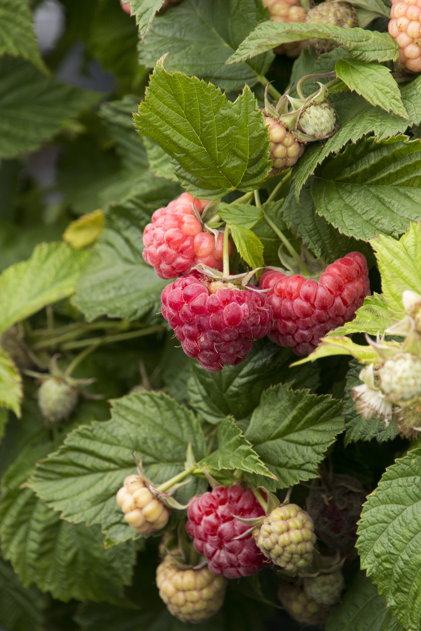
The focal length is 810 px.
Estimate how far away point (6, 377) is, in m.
0.243
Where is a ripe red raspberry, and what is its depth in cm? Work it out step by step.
Pixel: (215, 319)
Opposite edges: (161, 297), (263, 336)
Span in pixels = √((263 − 161)² + (336 − 297)²) = 109 px
Real span ≈ 2.2 cm
Distance = focal length × real span ÷ span in pixels = 810 × 2.2 ÷ 109 = 16.3 cm
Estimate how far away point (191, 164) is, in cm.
17.6
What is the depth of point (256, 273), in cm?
17.7
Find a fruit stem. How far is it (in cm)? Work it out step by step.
Pixel: (226, 251)
Opposite edges: (226, 276), (227, 223)
Span in pixels = √((227 − 226)² + (276 − 223)²) = 53 px
Real span ≈ 1.1 cm
Distance = focal length × real span ÷ span in pixels = 810 × 1.1 ÷ 53 = 16.8 cm
